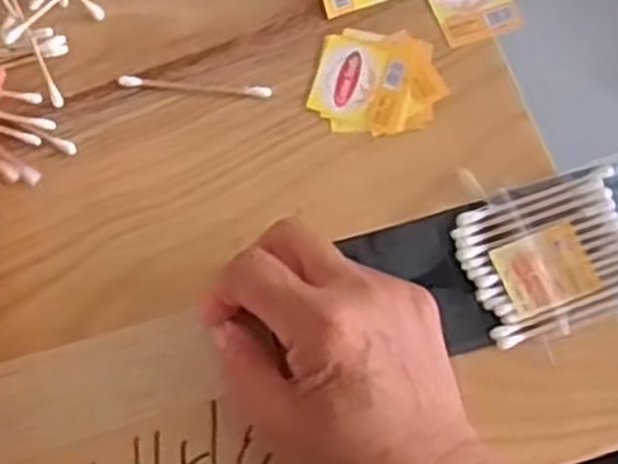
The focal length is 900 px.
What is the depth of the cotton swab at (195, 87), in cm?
42.8
